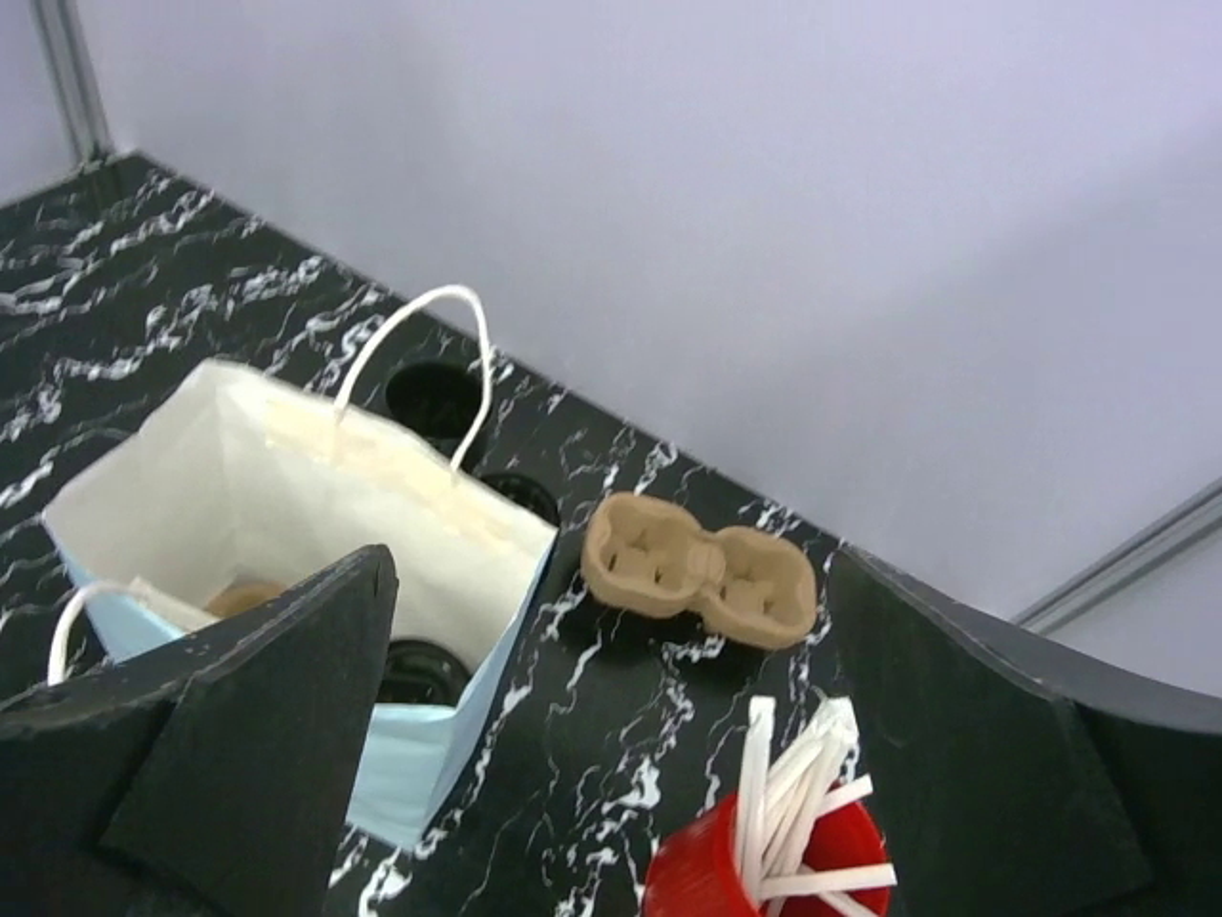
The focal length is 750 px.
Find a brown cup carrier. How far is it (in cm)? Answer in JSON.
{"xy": [652, 562], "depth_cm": 69.8}
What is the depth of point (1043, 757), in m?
0.07
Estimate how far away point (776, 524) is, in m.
0.81
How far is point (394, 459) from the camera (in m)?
0.42
